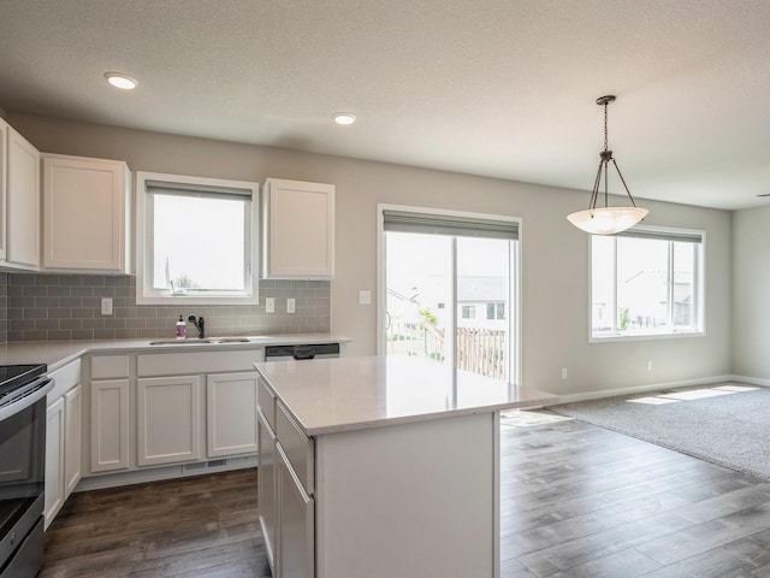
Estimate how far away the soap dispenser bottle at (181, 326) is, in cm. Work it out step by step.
Opposite edges: (181, 314), (181, 339)
Real size ≈ 18.0 cm
Apparent size = 339 - 314 = 25 px
Focal length ≈ 440 px
Depth = focal length · real size / apparent size = 440 · 18.0 / 25 = 316.8 cm
